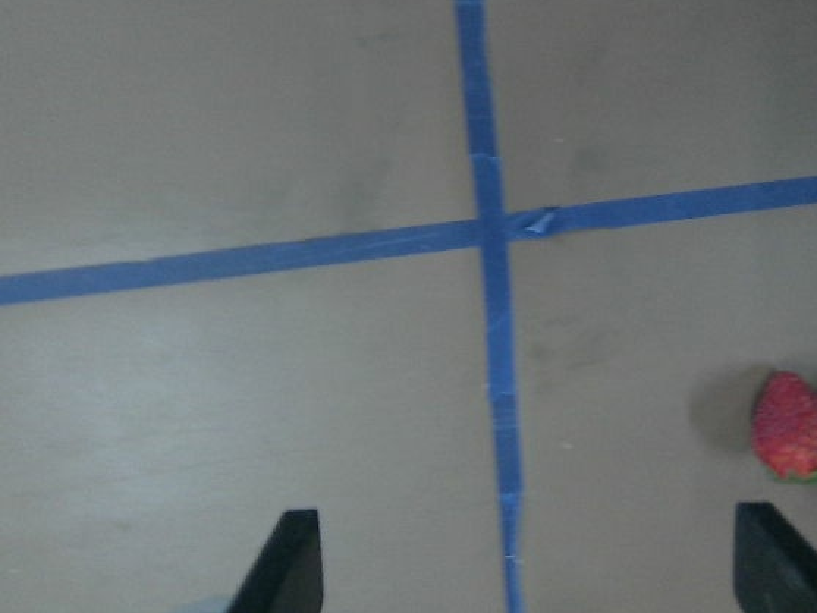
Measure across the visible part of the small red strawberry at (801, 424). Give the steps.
True size ≈ 3.5 cm
Edges: (789, 481), (809, 388)
Size in the image = √((809 - 789)² + (481 - 388)²) = 95 px
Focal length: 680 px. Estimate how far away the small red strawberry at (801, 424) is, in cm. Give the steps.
Depth = focal length · true size / size in the image = 680 · 3.5 / 95 = 25.1 cm
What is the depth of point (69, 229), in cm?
22.9
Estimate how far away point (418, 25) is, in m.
0.228
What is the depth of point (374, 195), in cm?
23.7
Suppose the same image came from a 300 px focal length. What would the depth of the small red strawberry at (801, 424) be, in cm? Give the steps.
Depth = focal length · true size / size in the image = 300 · 3.5 / 95 = 11.1 cm
